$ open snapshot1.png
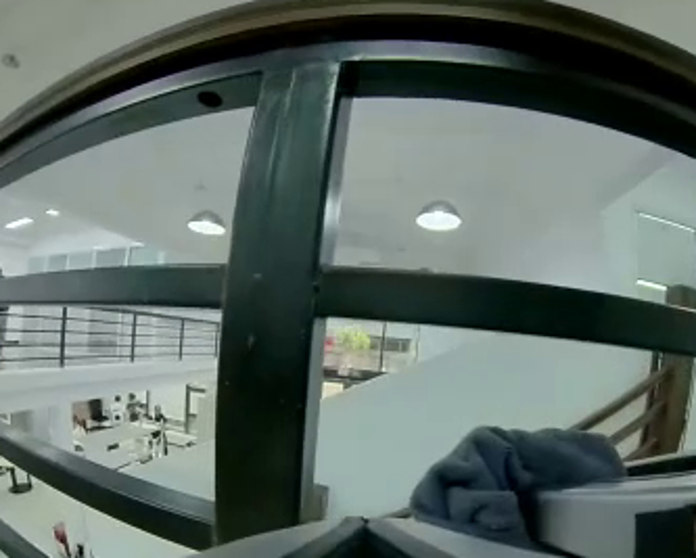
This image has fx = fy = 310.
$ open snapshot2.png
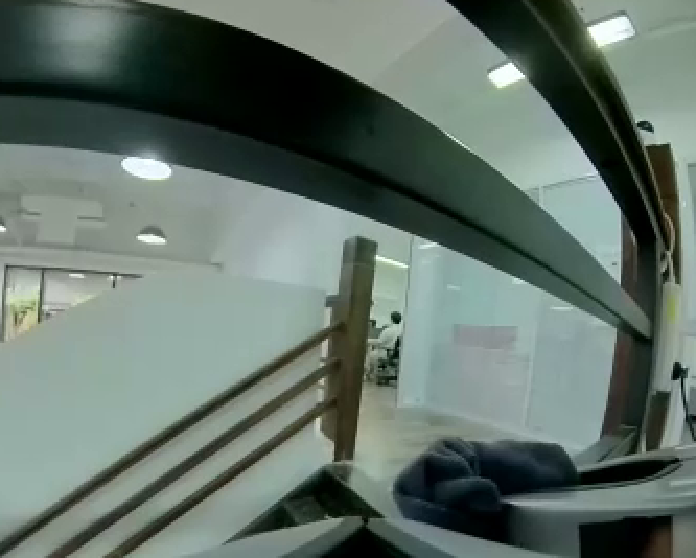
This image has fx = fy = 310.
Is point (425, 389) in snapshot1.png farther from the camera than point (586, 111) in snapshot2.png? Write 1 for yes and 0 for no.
1

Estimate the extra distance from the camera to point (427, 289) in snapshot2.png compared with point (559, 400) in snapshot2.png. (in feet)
4

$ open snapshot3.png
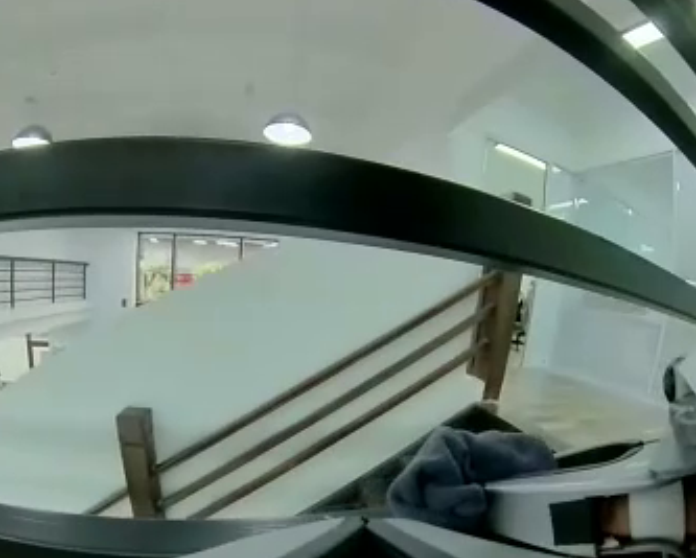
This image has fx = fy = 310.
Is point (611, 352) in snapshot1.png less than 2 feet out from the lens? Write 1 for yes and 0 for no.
0

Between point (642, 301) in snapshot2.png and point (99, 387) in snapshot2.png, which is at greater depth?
point (99, 387) in snapshot2.png

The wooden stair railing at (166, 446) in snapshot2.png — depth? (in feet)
4

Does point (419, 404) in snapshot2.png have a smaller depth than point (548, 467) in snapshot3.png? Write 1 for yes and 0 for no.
0

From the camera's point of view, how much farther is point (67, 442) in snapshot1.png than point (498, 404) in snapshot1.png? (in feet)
5

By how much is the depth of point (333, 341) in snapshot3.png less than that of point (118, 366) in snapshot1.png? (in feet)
8

